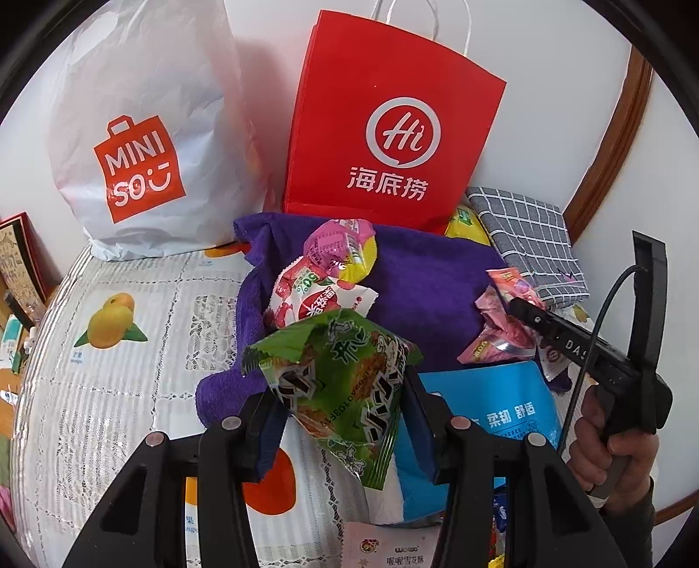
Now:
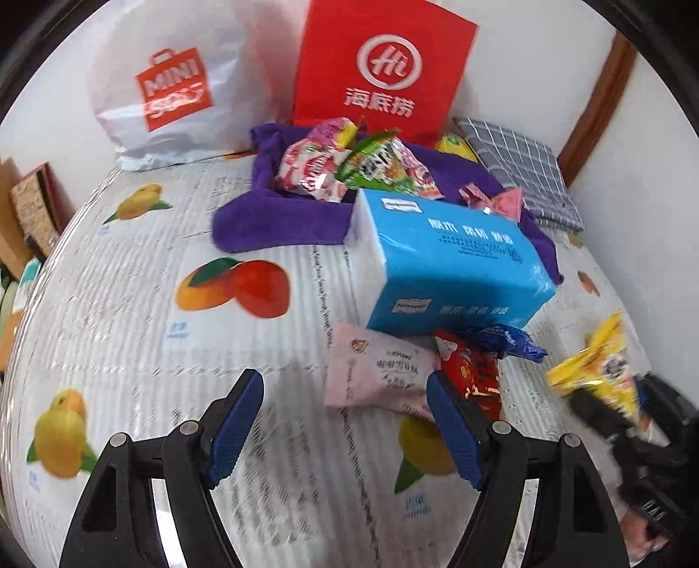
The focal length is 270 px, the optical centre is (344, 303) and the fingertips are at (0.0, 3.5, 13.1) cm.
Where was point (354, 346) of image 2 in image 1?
[365, 546]
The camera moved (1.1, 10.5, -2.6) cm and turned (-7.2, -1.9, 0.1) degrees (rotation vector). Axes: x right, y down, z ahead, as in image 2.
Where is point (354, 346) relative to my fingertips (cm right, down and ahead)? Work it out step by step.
Same point in image 1: (365, 546)
Lens distortion: too large to triangulate
Depth ~ 15.5 cm
Right of the camera = (x - centre x) * depth / focal length = (354 - 344) * 15.5 / 270 = 0.6 cm
Down from the camera = (y - centre y) * depth / focal length = (346 - 303) * 15.5 / 270 = 2.5 cm
From the fingertips = (right, down, depth) - fingertips = (0.6, 2.5, 15.5) - (0.0, 3.5, 13.1) = (0.6, -1.0, 2.4) cm
Would closing now pinch that exact spot? no
